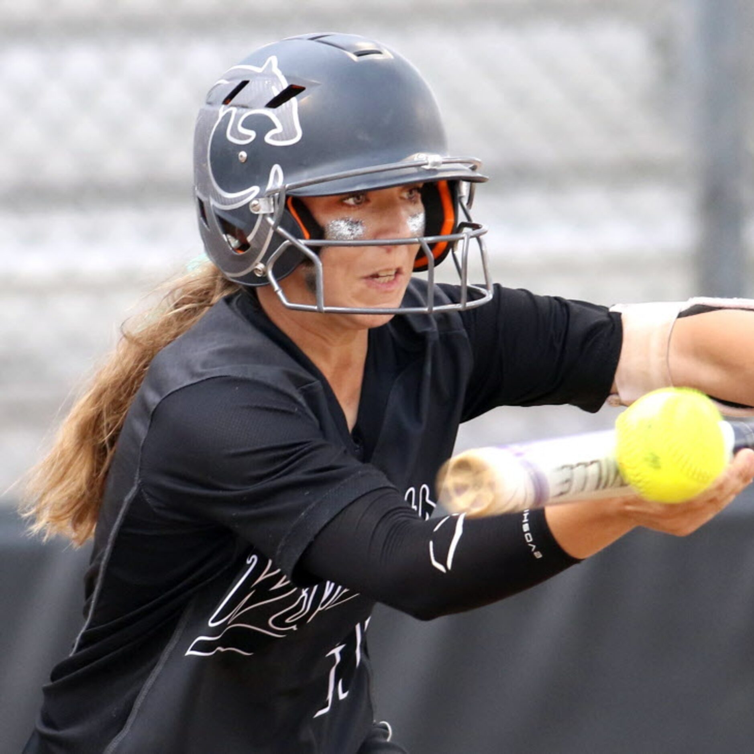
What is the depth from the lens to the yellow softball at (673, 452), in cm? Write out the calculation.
Opposite edges: (615, 448), (731, 448)
Real size parallel to the image plane ≈ 9.5 cm
Size in the image = 731 − 615 = 116 px
Focal length ≈ 13100 px
Distance from the camera = focal length × real size ÷ size in the image = 13100 × 9.5 ÷ 116 = 1072.8 cm
